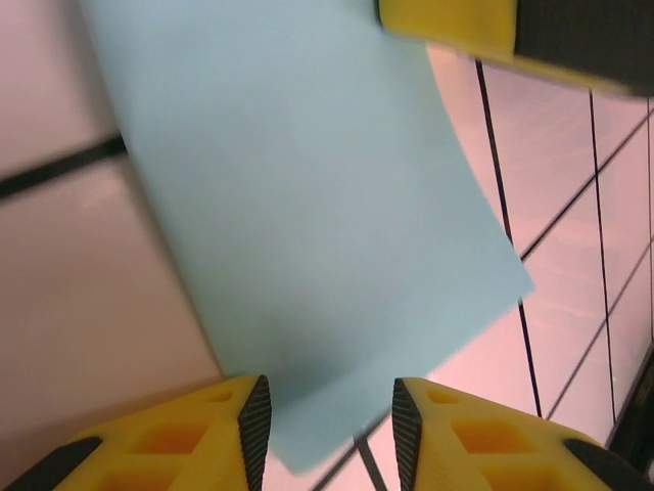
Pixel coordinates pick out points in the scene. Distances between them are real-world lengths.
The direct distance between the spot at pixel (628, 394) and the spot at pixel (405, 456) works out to 13.3 inches.
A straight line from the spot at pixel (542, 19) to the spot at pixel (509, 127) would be 3.4 inches long.
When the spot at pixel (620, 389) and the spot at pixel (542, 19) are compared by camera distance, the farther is the spot at pixel (620, 389).
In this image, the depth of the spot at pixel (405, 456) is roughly 3.3 inches.
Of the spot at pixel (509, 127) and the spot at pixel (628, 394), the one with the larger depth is the spot at pixel (628, 394).
